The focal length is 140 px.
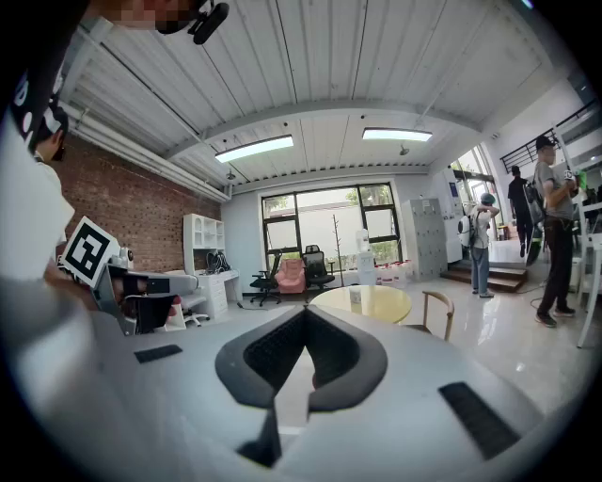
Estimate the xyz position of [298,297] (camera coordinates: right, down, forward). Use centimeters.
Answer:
(-14.8, 135.4, 290.8)

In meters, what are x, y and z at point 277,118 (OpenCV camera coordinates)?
(-0.348, -1.482, 1.466)

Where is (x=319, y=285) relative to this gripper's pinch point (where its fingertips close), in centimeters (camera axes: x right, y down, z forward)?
(28.9, 96.9, 266.4)

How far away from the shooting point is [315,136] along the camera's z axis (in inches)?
83.00

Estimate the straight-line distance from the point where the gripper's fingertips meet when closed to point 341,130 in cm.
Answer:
268.0

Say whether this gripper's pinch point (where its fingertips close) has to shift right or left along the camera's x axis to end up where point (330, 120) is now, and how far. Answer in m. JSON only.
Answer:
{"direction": "right", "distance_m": 0.388}

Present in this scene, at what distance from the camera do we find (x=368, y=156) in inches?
109.27

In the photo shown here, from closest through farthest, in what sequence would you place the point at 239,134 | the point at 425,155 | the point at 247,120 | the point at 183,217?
1. the point at 247,120
2. the point at 239,134
3. the point at 183,217
4. the point at 425,155

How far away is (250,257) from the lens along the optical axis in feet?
11.06

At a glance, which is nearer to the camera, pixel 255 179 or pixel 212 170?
pixel 212 170

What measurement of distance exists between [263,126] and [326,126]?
3.211 feet

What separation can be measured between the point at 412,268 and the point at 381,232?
121.1 centimetres

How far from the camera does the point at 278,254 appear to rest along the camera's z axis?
9.776 ft

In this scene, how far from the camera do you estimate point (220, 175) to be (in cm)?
289.5

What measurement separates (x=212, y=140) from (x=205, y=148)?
0.53 m

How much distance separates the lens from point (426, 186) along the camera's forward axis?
10.060ft

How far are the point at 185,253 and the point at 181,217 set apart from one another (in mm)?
714

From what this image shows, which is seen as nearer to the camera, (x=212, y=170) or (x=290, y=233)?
(x=212, y=170)

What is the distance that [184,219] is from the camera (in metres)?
2.24

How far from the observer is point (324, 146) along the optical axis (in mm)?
2411

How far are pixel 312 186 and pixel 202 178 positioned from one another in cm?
269.5

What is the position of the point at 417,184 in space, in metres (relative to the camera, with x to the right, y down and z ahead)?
(3.011, -1.363, 3.111)

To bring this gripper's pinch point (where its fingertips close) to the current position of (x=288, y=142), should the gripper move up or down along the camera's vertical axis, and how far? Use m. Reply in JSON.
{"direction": "up", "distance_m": 1.347}

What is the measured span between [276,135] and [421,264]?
12.535ft

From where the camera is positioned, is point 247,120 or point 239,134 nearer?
point 247,120

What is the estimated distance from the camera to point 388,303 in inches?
26.20

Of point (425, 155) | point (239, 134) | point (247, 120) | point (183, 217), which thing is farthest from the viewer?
point (425, 155)
